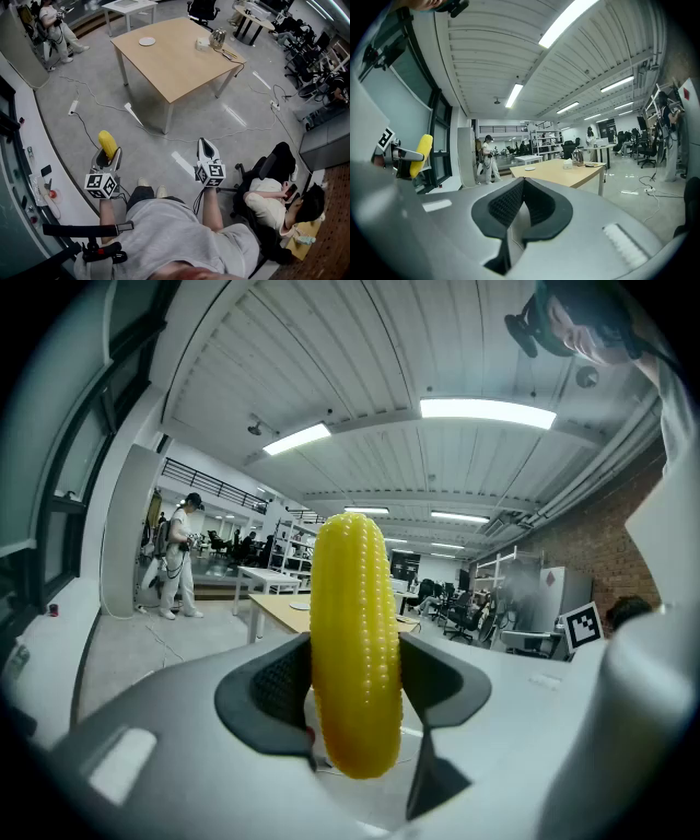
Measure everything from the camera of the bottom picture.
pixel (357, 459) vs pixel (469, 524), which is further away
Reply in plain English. Between pixel (357, 459) and pixel (469, 524), the more distant from the lens is pixel (469, 524).
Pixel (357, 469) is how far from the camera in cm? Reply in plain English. Pixel (357, 469) is at a depth of 291 cm.
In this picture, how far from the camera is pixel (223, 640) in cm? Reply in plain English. Pixel (223, 640) is at a depth of 149 cm.
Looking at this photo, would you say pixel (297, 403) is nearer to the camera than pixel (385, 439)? yes
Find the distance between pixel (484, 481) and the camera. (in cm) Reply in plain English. The distance between the lens and pixel (484, 481) is 223 cm.
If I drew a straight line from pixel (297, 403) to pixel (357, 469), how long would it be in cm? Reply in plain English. The Euclidean distance from pixel (297, 403) to pixel (357, 469) measures 157 cm.
